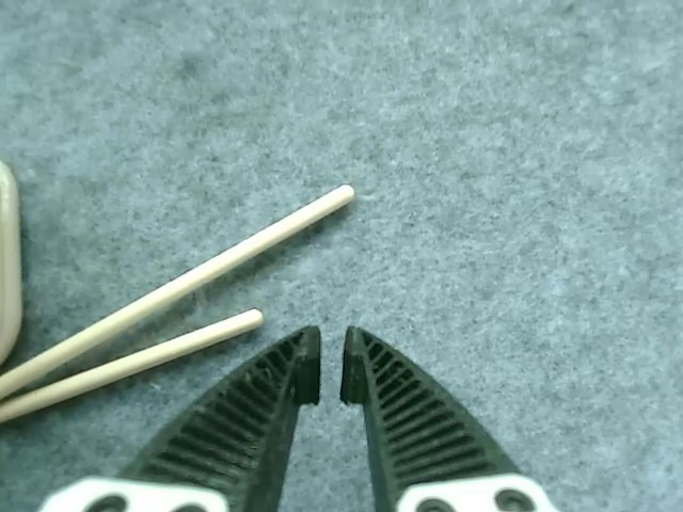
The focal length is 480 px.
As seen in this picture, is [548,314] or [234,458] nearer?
[234,458]

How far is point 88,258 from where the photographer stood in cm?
21.8

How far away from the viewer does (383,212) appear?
0.225 metres

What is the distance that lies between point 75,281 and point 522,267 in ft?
0.663

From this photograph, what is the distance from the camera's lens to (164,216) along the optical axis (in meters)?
0.221

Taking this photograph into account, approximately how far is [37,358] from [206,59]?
0.494 feet

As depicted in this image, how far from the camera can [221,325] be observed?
202 mm

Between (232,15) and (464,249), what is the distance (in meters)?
0.158

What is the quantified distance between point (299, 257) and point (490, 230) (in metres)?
0.090

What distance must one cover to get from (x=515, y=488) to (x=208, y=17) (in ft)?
0.775

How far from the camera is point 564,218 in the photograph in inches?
8.97

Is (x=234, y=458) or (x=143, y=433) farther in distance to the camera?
(x=143, y=433)

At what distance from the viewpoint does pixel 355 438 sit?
8.25 inches

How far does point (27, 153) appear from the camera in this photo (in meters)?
0.224

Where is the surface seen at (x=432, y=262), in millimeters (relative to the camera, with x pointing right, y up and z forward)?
(44, -6, 223)

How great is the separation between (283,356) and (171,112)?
155mm

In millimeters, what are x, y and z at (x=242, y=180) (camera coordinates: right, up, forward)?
(-44, 32, 225)

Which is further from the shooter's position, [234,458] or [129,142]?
[129,142]

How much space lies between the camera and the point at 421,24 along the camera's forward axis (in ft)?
0.783

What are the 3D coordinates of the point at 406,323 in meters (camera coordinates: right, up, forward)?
(0.031, -0.033, 0.218)

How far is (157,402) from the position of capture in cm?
21.0
